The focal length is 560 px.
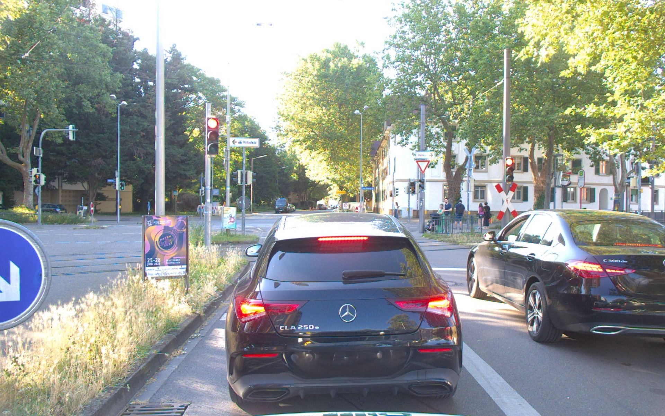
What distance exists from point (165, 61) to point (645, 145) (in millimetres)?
13168

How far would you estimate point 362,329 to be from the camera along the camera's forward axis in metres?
3.46

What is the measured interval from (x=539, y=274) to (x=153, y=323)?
4210 millimetres

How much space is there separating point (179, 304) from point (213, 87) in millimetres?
61402

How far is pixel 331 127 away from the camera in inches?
2416

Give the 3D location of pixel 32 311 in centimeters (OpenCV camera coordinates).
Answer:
(-194, 64, 354)

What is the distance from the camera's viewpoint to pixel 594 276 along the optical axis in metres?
5.42

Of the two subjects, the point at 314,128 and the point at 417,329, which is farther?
the point at 314,128

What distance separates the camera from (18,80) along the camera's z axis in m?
35.7

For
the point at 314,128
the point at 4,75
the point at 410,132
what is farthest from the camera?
the point at 314,128

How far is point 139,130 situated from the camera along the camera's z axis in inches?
2155

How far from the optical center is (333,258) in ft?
12.9

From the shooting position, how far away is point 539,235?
6.94 meters

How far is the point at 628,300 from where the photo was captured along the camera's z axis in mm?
5286

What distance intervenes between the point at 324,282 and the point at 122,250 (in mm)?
16490

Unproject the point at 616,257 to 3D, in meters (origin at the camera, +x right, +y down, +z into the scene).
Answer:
(2.71, 0.49, 5.44)

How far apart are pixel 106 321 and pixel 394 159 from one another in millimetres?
58379

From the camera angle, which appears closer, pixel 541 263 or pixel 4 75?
pixel 541 263

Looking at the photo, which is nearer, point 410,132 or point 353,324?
point 353,324

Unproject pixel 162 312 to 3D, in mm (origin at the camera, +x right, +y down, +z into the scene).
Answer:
(-1994, 1163, 6344)

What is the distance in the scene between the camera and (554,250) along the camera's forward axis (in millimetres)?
6040

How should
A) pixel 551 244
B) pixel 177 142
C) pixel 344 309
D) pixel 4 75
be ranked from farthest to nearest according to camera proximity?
1. pixel 177 142
2. pixel 4 75
3. pixel 551 244
4. pixel 344 309

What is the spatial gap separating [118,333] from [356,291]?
2906 mm
